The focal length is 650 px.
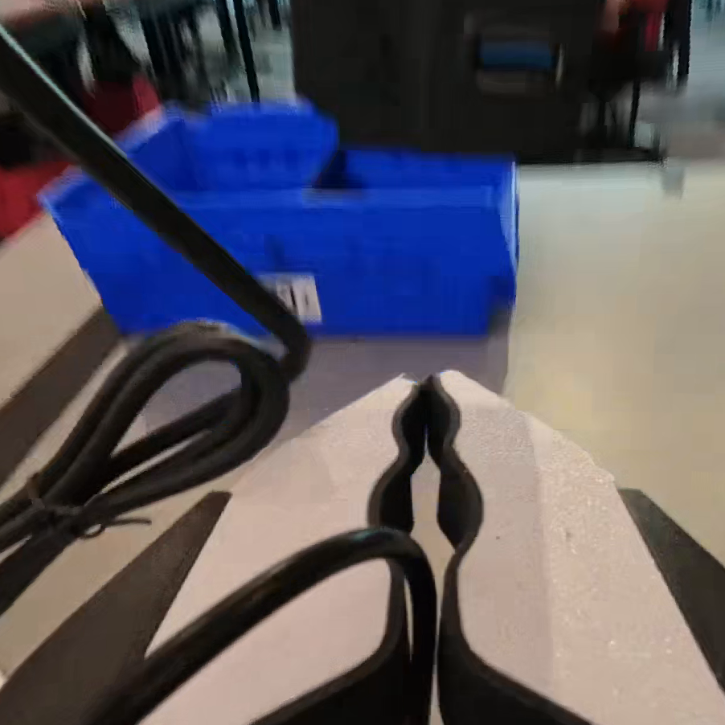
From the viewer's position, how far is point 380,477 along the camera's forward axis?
9.5 centimetres

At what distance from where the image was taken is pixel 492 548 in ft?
0.27

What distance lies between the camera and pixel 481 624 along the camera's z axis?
2.75 inches

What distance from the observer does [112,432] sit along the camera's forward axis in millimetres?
116

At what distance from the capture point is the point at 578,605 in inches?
2.80

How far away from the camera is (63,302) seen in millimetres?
548

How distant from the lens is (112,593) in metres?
0.08

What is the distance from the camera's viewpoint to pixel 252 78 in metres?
3.75

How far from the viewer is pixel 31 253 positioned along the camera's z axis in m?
0.64
